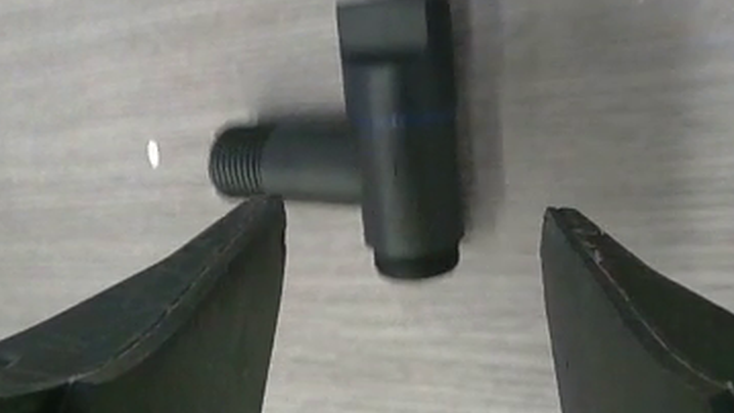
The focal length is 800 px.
Prompt: Which way, and how far, should the hand shift sideways to be centered on the small black T-shaped fitting seen at (x=387, y=160)? A rough figure will do. Tell me briefly.
Response: Looks like 5 mm left.

Prompt: The small black T-shaped fitting seen at (x=387, y=160) — how far ahead of the fingertips along the approach axis? A rough figure will do. Tell me briefly.
Response: Still 25 mm.

